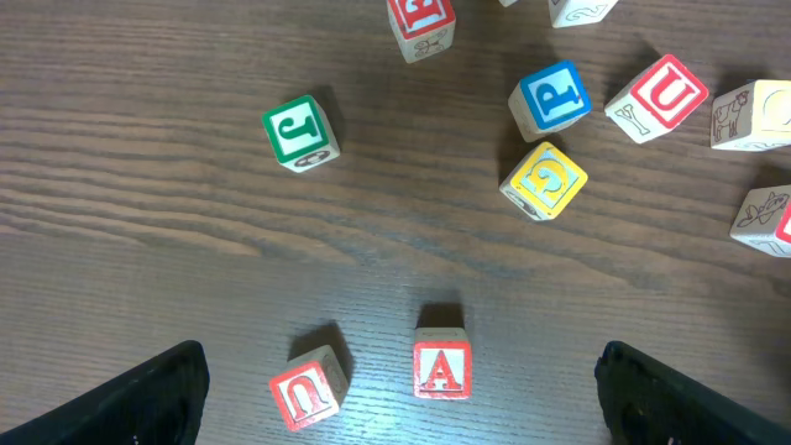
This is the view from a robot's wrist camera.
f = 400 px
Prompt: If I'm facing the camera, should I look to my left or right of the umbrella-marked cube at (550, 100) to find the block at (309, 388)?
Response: right

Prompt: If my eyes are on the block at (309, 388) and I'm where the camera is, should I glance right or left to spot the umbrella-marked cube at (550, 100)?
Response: right

